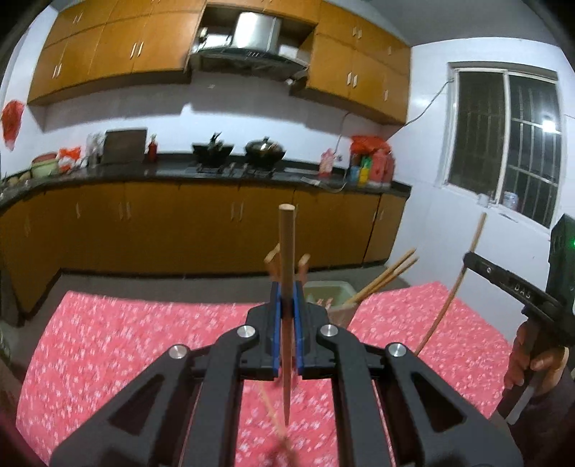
- point x=128, y=304 observed depth (cm): 38.3
- red floral desk position in the image: x=125, y=341
